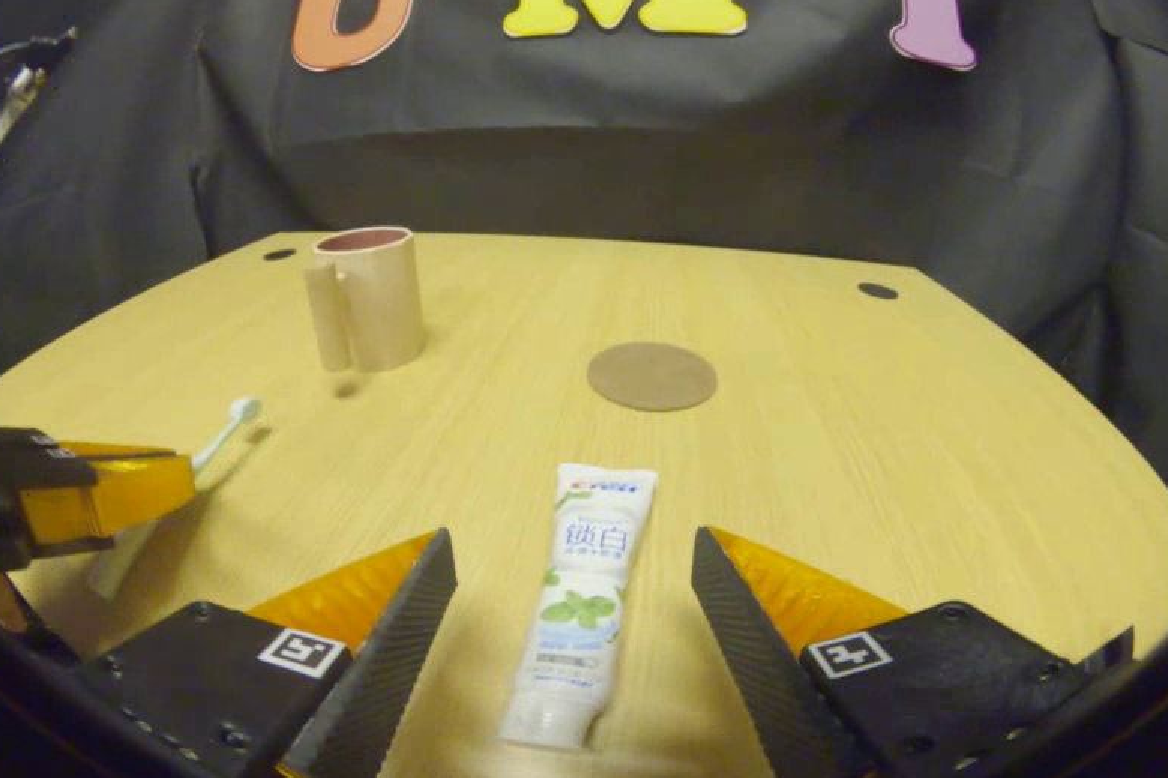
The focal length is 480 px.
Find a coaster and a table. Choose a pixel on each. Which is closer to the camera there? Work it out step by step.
Coaster: at (650, 374), depth ≈ 33.2 cm
Table: at (895, 452), depth ≈ 23.9 cm
Comparison: 23.9 < 33.2
Answer: table
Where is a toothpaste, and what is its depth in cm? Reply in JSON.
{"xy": [581, 603], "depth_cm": 14.5}
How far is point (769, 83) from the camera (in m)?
0.507
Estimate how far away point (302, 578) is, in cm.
15.7
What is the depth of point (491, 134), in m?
0.632
